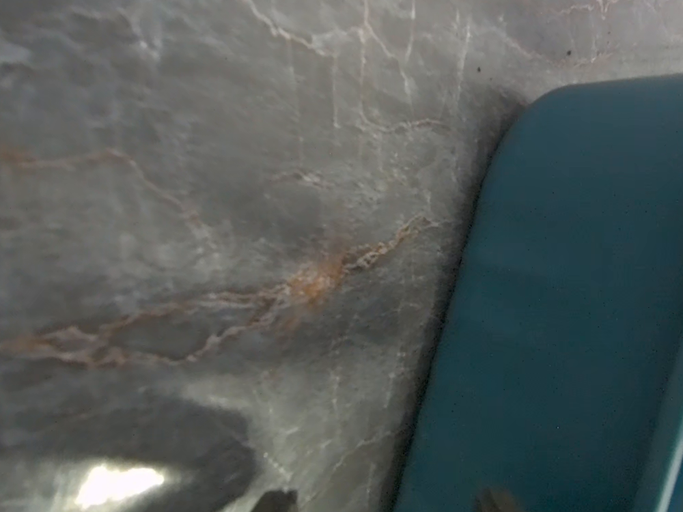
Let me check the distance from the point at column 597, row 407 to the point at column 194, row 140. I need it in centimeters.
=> approximately 9.2 cm
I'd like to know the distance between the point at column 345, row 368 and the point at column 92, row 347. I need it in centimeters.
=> approximately 5.7 cm
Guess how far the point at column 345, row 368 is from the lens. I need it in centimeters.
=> approximately 11.5 cm
